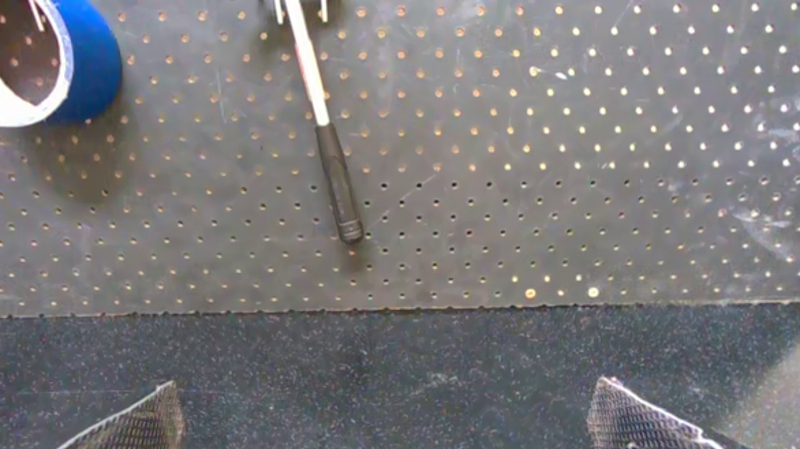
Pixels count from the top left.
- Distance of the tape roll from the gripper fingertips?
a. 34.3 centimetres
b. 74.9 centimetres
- a
